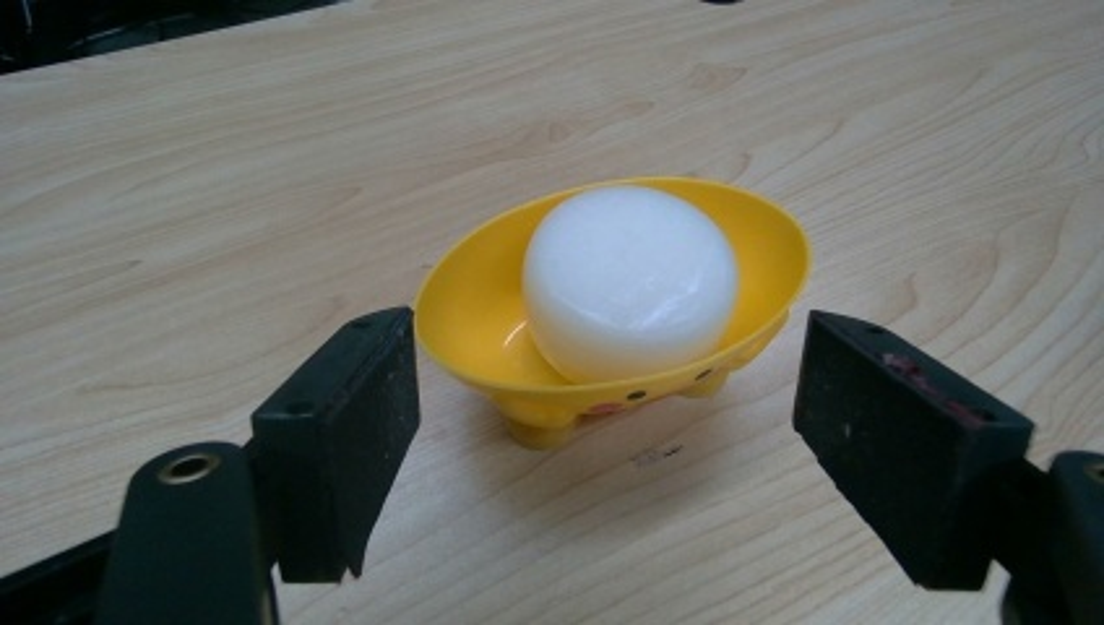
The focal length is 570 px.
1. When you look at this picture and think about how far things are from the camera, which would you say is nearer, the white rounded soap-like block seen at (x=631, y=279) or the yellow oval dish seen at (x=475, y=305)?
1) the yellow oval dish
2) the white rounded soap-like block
2) the white rounded soap-like block
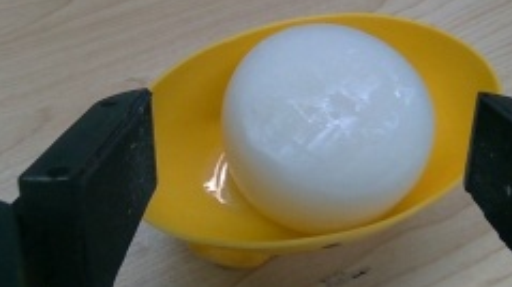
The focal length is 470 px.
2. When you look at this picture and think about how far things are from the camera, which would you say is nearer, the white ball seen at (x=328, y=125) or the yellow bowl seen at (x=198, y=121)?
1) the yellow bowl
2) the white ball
2) the white ball
